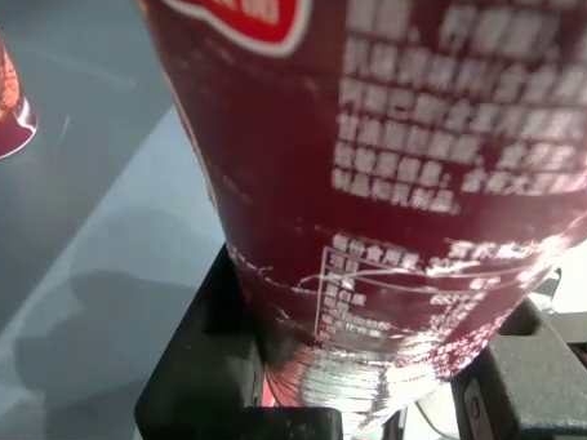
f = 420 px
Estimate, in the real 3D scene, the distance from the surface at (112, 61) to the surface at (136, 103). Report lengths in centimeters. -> Approx. 5.3 cm.
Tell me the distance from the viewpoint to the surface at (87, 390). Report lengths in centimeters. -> Approx. 20.9 cm.
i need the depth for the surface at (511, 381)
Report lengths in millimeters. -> Approx. 71 mm.
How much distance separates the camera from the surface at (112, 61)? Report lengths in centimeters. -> Approx. 35.6 cm.
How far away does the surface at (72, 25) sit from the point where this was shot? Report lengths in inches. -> Approx. 14.7 in.
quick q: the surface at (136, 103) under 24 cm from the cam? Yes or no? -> No.
